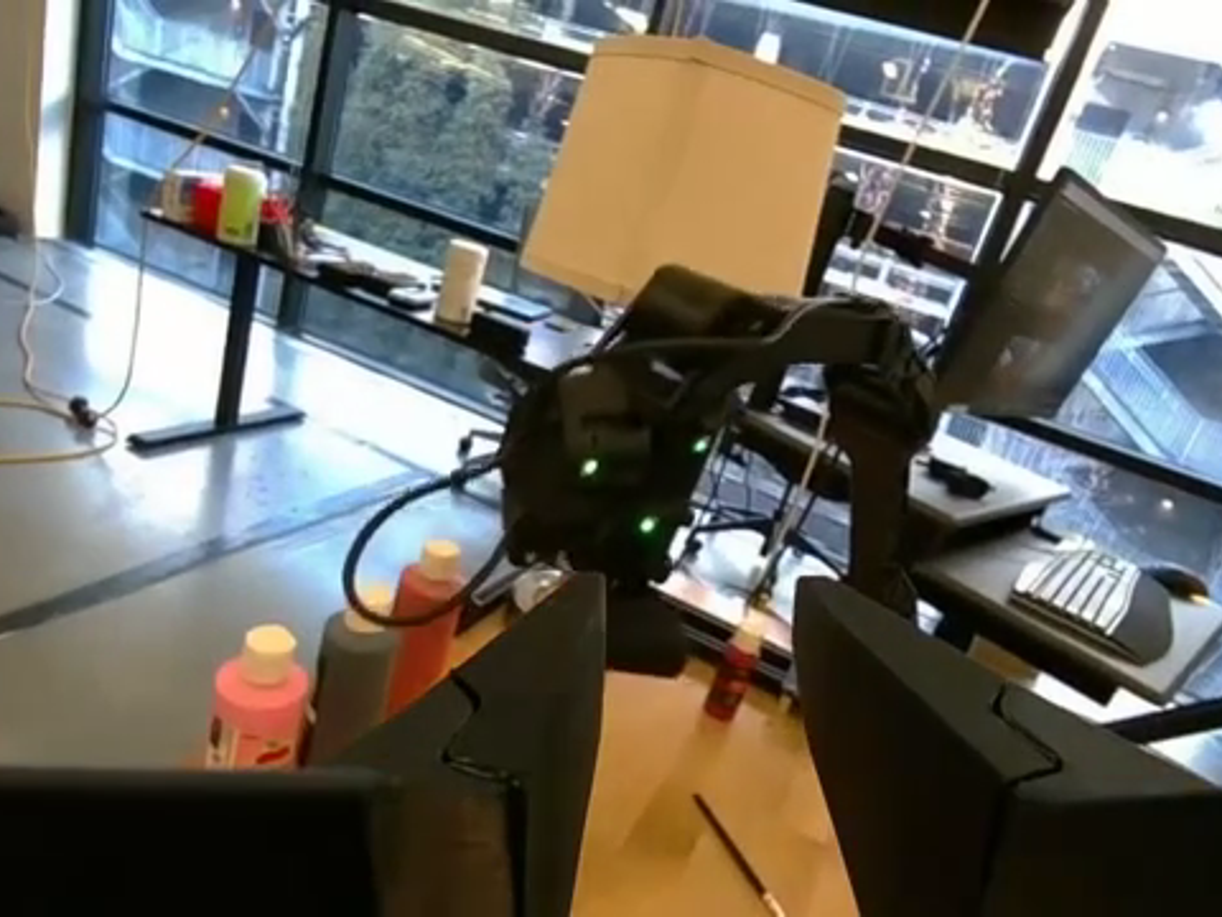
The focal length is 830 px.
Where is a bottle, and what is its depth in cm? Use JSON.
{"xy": [260, 709], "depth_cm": 44.9}
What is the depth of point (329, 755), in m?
0.55
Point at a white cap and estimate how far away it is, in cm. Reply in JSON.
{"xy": [271, 645], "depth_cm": 45.5}
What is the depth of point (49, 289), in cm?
382.7
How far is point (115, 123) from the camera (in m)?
4.37
